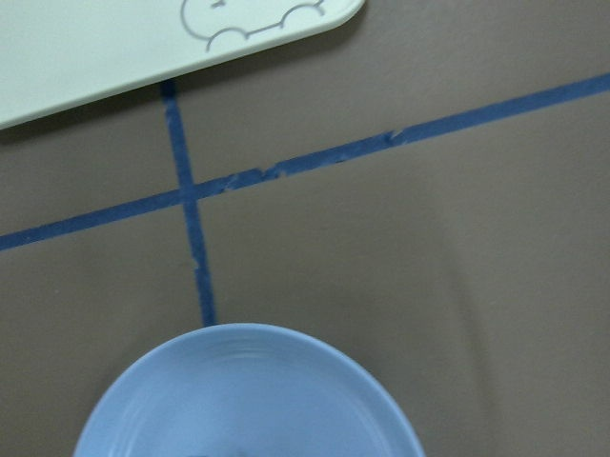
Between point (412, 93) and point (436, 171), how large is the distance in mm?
50

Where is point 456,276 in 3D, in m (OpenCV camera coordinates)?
(0.085, 0.028, 0.249)

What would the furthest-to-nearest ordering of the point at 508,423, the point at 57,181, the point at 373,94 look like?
the point at 57,181
the point at 373,94
the point at 508,423

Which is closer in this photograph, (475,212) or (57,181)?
(475,212)

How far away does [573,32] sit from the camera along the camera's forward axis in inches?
10.01

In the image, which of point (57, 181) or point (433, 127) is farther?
point (57, 181)

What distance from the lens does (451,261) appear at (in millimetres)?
251

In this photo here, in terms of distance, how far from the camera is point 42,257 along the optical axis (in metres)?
0.289

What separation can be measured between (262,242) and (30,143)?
0.178m

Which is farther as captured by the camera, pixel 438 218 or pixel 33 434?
pixel 33 434

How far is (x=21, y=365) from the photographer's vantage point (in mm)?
283

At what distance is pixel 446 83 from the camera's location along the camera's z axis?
26.2 centimetres

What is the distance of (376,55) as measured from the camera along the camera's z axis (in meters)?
0.270

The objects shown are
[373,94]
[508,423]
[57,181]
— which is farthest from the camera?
[57,181]

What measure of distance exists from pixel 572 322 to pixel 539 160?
9.1 cm

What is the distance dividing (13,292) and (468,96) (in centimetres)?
31.4

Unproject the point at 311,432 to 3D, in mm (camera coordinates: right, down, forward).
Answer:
(3, 115, 247)

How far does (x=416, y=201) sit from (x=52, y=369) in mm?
251

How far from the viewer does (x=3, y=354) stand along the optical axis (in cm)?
28.6

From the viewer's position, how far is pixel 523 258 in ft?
0.806

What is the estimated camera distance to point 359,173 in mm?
264

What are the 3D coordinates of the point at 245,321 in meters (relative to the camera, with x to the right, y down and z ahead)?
(-0.036, 0.057, 0.265)

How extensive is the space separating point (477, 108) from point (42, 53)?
0.291 meters
